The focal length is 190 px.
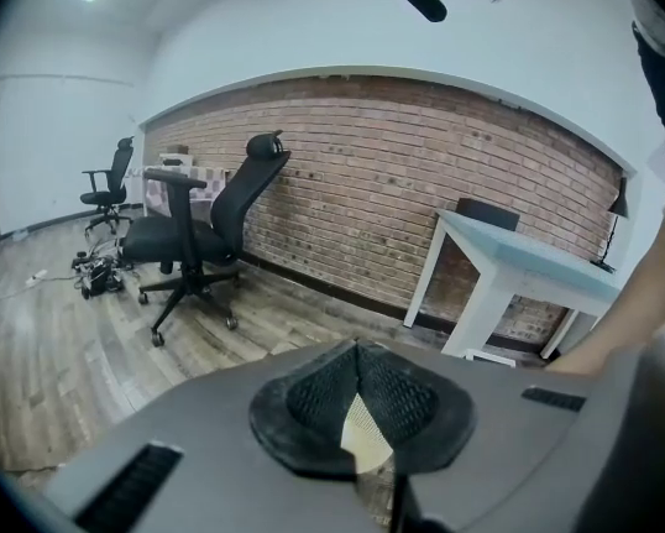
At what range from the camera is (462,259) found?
897 millimetres

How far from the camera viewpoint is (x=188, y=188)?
22.27 inches

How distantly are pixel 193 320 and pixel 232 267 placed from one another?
62.7cm

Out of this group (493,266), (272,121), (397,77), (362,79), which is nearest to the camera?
(493,266)

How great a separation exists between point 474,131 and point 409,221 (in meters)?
0.613

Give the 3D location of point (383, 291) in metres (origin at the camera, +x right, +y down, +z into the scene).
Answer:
(0.328, 0.164, 1.175)

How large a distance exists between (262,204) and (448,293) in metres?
1.414

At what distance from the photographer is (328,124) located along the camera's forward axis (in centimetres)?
94.5

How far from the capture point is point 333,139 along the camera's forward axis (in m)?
0.967

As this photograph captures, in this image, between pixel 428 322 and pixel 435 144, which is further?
pixel 428 322

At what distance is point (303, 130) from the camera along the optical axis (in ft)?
3.335

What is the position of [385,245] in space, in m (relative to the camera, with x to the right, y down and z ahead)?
(0.310, -0.123, 1.070)

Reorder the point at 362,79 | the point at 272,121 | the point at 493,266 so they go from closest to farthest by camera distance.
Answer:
the point at 493,266
the point at 362,79
the point at 272,121

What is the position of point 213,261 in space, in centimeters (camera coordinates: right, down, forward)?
(-59.9, -1.5, 87.3)

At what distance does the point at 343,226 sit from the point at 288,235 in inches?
16.77

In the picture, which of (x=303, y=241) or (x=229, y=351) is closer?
(x=229, y=351)

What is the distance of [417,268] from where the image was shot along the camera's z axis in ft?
3.406

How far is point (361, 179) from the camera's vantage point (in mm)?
991

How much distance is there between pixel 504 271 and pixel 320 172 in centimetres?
109.4

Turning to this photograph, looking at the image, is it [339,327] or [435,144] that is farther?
[339,327]

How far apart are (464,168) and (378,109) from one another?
0.575 metres

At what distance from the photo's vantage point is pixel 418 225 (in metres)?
0.952

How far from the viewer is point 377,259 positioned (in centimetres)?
111.9
